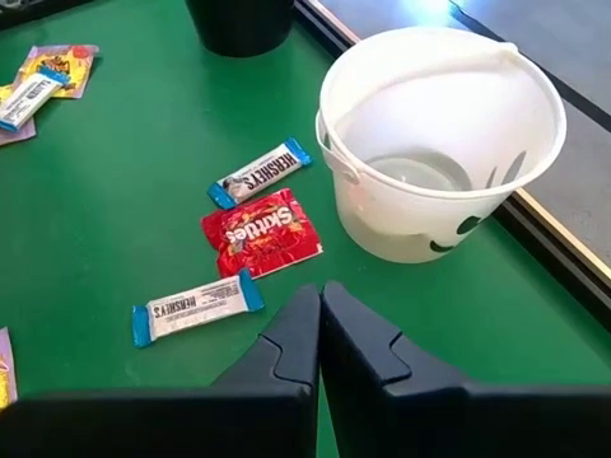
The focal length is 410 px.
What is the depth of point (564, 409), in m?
0.03
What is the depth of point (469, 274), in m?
0.32
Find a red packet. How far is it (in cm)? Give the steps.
Pixel: (262, 234)
Opposite edges: (218, 251), (308, 217)
Apparent size = √((308 − 218)² + (251 − 217)²) = 96 px
Physical size ≈ 7.9 cm
Depth = focal length × physical size ÷ apparent size = 410 × 7.9 ÷ 96 = 33.7 cm
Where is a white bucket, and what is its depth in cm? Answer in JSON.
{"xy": [441, 141], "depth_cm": 35.2}
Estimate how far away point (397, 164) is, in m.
0.37
